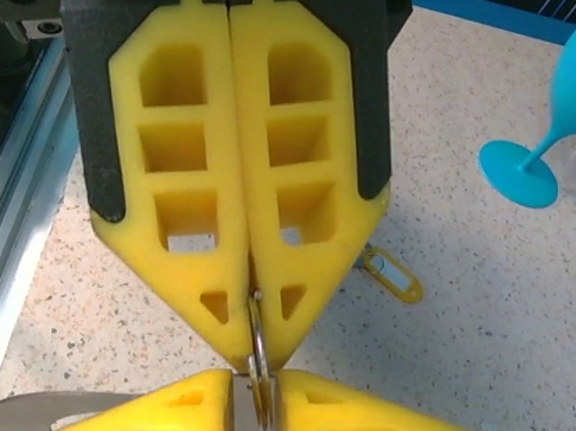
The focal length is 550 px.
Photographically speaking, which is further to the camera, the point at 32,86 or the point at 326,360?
the point at 32,86

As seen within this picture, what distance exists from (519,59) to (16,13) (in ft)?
1.981

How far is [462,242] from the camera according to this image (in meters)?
0.423

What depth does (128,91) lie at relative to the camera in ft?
0.277

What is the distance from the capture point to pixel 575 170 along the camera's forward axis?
51.8 cm

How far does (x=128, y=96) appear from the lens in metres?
0.085

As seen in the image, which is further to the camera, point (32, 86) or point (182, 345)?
point (32, 86)

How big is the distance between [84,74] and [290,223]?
0.145 ft

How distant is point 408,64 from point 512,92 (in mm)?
115

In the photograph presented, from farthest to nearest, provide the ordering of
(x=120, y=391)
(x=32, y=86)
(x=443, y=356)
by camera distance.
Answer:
(x=32, y=86)
(x=443, y=356)
(x=120, y=391)

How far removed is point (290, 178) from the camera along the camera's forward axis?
0.299 feet

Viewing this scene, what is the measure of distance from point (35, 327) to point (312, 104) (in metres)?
0.258

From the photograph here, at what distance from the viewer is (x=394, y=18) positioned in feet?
0.447

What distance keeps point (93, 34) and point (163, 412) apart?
0.058 metres

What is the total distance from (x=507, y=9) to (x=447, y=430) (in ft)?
2.399

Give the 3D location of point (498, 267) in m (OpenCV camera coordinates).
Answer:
(0.156, 0.038, 0.418)

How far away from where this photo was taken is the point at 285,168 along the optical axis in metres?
0.091

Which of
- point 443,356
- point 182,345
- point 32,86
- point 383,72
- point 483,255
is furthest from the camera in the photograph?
point 483,255

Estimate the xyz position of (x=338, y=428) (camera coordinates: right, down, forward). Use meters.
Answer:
(0.007, 0.028, 0.073)

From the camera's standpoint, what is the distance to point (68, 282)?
12.21 inches

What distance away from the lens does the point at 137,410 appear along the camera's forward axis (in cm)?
7.5

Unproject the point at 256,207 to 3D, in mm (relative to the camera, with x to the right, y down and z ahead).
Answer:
(-5, -1, 91)

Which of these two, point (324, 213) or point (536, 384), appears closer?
point (324, 213)
